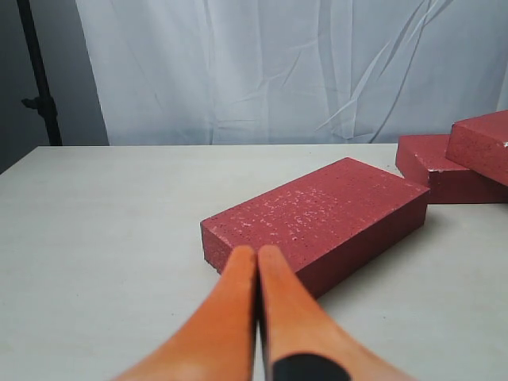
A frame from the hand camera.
In the pointing direction, the distance still to close between the jaws and the speckled brick near (337, 216) is 26.2 cm.
Horizontally, the speckled brick near (337, 216) is offset from the gripper to the right.
